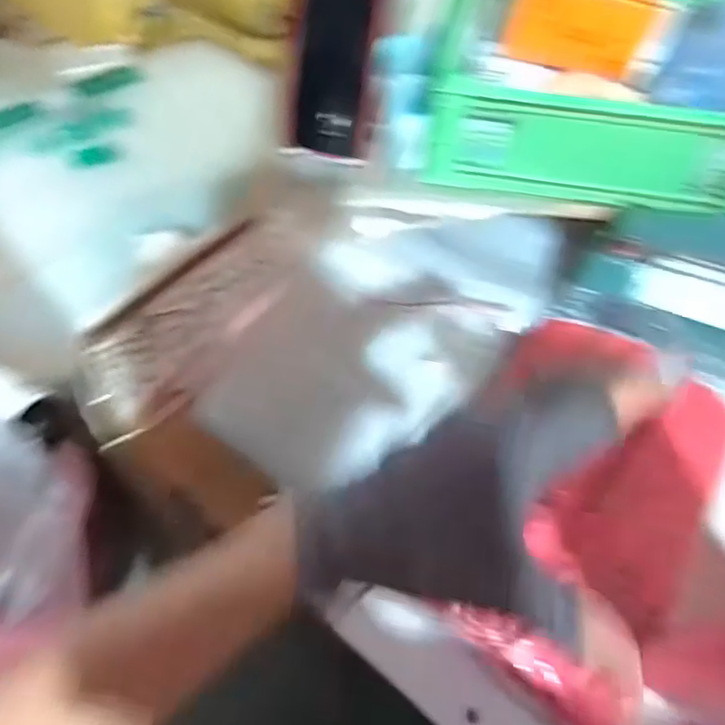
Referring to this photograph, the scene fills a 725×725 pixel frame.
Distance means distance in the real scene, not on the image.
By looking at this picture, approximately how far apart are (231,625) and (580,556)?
273mm

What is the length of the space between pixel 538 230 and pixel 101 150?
2.017 ft

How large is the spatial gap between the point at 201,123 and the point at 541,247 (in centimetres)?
53.1

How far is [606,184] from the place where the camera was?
0.554 meters

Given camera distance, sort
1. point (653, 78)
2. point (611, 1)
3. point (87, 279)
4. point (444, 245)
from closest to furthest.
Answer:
point (611, 1) → point (653, 78) → point (444, 245) → point (87, 279)

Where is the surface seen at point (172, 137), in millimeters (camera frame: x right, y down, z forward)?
(-272, -323, 867)

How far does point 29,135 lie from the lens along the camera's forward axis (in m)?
0.844

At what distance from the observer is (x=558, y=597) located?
235 mm

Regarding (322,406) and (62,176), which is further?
(62,176)

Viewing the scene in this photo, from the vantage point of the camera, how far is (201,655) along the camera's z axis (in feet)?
0.930

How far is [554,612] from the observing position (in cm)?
23.4

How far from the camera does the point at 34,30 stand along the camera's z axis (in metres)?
1.447

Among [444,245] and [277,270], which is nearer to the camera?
[277,270]

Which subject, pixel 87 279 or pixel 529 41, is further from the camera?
pixel 87 279

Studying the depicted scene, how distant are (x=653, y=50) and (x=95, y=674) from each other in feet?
2.044

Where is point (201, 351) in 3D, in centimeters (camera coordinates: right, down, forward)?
(-14.7, -1.2, 57.0)

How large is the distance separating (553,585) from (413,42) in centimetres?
49.8

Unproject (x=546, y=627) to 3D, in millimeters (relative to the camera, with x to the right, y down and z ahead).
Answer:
(64, 91, 233)

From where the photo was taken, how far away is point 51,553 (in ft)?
1.676

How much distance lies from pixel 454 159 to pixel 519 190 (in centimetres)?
6.7

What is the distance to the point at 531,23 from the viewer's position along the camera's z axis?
522 millimetres

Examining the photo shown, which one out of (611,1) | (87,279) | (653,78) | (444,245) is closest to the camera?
(611,1)

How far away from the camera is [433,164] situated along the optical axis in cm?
54.6
